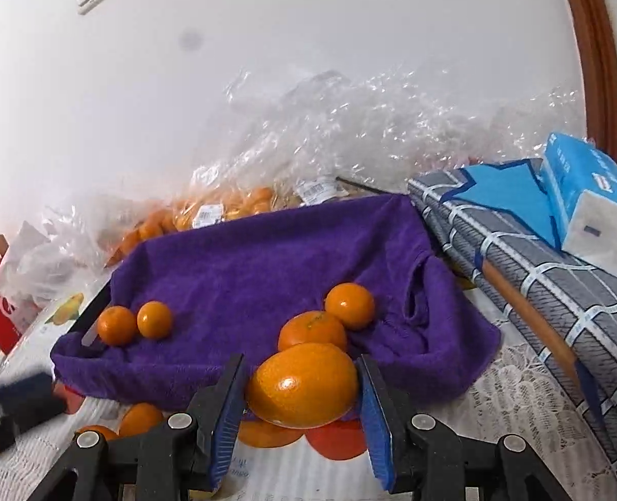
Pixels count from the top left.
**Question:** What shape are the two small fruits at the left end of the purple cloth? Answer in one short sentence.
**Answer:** They are round.

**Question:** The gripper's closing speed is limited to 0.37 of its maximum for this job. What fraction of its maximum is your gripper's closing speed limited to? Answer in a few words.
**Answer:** 0.37 of its maximum

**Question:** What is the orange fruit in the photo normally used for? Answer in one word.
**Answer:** Eating

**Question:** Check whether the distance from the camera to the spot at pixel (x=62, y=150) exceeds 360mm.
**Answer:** Yes.

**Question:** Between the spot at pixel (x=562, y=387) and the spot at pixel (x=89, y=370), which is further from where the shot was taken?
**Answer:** The spot at pixel (x=89, y=370).

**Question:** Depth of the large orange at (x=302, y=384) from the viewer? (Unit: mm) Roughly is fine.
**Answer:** 93mm.

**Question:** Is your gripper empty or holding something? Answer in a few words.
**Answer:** Holding something

